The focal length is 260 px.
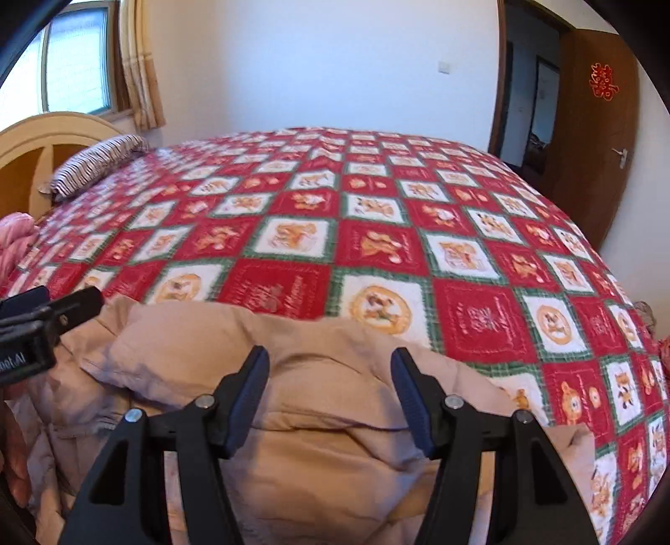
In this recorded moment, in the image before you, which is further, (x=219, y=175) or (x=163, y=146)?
(x=163, y=146)

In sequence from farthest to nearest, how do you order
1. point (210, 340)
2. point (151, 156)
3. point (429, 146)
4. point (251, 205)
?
point (151, 156), point (429, 146), point (251, 205), point (210, 340)

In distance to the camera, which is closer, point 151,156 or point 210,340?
point 210,340

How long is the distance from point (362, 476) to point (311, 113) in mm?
1883

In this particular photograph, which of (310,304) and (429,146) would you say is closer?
(310,304)

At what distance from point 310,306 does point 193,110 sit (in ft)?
6.662

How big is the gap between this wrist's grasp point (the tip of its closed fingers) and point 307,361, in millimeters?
13

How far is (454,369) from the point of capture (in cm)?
13.8

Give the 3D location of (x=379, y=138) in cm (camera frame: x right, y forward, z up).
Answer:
(17.6, 75.3, 50.0)

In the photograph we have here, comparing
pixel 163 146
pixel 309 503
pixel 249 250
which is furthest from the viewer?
pixel 163 146

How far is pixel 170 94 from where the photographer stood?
119.7cm

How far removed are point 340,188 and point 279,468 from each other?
1.272 ft

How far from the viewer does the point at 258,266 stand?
248 mm

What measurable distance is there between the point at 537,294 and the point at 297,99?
5.910 ft

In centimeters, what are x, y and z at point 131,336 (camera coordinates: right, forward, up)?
(-13.3, 13.4, -3.3)

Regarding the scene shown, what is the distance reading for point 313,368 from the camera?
12.9 centimetres

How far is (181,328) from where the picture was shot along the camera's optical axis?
0.141 metres

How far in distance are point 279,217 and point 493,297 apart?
26.6cm

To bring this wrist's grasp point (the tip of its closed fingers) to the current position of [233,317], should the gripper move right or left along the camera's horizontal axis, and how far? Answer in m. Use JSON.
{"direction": "left", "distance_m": 0.059}

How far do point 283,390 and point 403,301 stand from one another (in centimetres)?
13.2

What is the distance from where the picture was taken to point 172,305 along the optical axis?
6.13 inches

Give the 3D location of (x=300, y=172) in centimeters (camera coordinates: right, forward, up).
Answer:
(-5.1, 46.0, 21.9)

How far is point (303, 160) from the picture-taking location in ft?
1.724

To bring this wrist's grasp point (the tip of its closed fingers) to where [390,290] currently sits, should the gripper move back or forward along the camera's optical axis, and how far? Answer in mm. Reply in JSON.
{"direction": "forward", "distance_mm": 92}

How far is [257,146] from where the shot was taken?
681 millimetres

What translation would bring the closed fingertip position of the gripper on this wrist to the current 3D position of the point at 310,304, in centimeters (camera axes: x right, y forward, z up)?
(-1.5, 8.2, 2.2)

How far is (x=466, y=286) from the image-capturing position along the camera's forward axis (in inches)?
8.74
